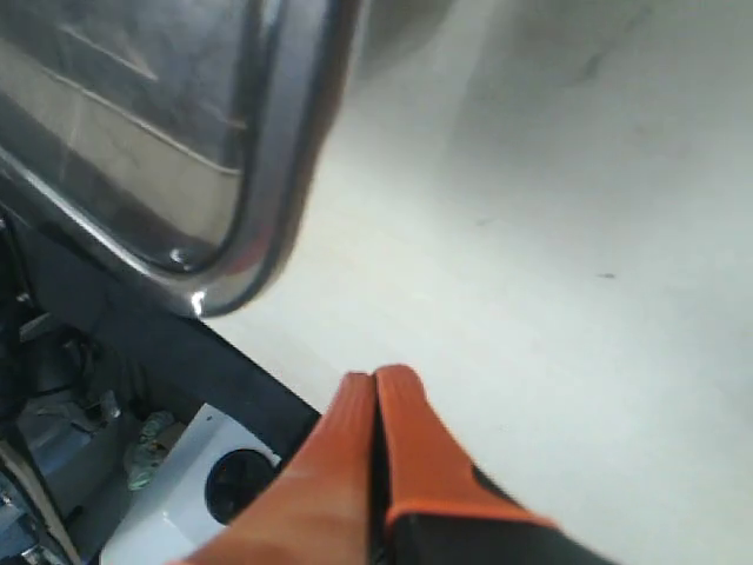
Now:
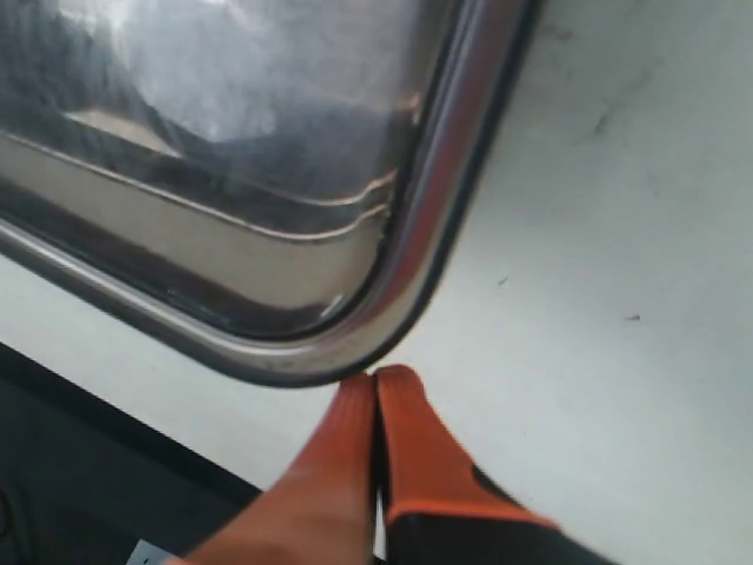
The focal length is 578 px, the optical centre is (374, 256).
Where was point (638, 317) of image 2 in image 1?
[616, 280]
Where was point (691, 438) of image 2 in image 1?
[659, 409]
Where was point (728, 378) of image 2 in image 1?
[704, 357]
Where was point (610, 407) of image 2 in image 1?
[582, 365]
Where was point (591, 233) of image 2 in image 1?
[574, 186]
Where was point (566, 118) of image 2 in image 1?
[557, 55]
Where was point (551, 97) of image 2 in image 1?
[542, 29]
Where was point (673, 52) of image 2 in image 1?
out of view
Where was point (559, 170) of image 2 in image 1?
[546, 113]
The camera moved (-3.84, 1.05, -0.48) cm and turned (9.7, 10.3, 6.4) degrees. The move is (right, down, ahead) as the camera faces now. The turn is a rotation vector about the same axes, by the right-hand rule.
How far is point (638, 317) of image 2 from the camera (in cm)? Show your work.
Same point in image 1: (616, 280)
Lens distortion: small
With the camera's turn undone = (616, 280) rotated by (-9.7, -10.3, -6.4) degrees = (511, 355)
Disparity in x = 511 - 638 = -127 px
Pixels from centre = 511 - 374 = 137 px
Depth = (focal length · move right - pixels from centre · move ahead) / disparity = (578 · (-3.84) - 137 · (-0.48)) / (-127) = (-2219.52 - (-65.76)) / (-127) = -2153.76 / (-127) = 17.0 cm
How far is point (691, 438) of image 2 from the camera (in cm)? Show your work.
Same point in image 1: (659, 409)
Lens distortion: small
With the camera's turn undone = (659, 409) rotated by (-9.7, -10.3, -6.4) degrees = (571, 477)
Disparity in x = 571 - 691 = -120 px
Pixels from centre = 571 - 374 = 197 px
Depth = (focal length · move right - pixels from centre · move ahead) / disparity = (578 · (-3.84) - 197 · (-0.48)) / (-120) = (-2219.52 - (-94.56)) / (-120) = -2124.96 / (-120) = 17.7 cm
